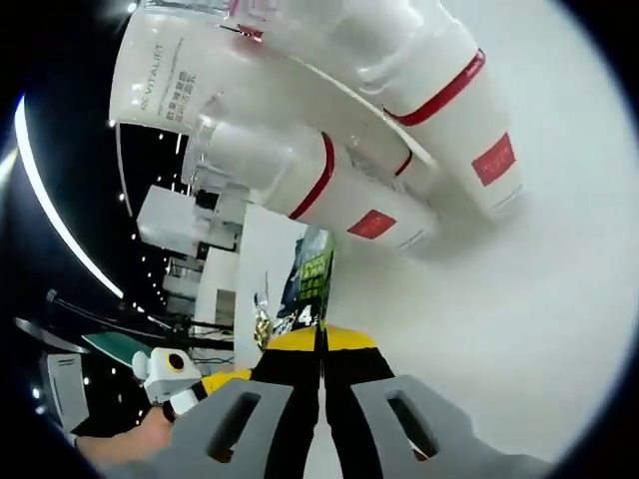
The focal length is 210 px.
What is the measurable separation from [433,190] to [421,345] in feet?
0.30

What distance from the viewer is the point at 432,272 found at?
0.10 m

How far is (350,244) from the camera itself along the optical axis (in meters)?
0.17

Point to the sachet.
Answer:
(308, 284)

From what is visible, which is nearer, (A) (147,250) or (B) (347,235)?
(B) (347,235)

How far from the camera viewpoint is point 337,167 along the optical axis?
62 mm

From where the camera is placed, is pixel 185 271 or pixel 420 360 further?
pixel 185 271

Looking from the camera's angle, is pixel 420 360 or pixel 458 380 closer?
pixel 458 380

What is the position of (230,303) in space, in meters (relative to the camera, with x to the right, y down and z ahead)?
(-0.883, 0.668, 1.841)

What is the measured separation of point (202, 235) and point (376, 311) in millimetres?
4616

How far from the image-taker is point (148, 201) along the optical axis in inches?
137.46

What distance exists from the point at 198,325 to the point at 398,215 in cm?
166.4

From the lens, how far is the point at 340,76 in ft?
0.13

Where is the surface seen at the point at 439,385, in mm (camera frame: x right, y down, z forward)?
(62, 79, 76)

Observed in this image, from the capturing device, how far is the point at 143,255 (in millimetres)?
4029

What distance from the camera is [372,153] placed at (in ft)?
0.28

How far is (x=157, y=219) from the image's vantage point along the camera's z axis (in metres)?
3.51
